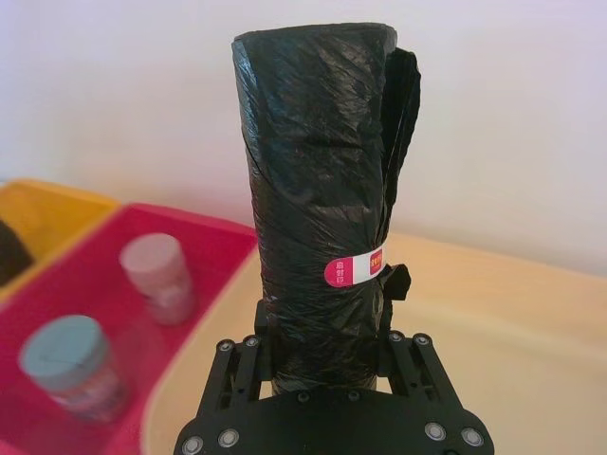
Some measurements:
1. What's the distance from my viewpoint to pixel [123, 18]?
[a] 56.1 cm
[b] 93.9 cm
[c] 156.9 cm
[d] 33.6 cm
d
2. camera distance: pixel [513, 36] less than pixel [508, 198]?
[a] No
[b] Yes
b
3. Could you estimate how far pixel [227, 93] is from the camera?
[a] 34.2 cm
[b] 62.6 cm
a
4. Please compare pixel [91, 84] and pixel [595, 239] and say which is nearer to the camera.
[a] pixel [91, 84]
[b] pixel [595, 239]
b
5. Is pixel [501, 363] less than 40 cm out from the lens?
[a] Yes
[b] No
a
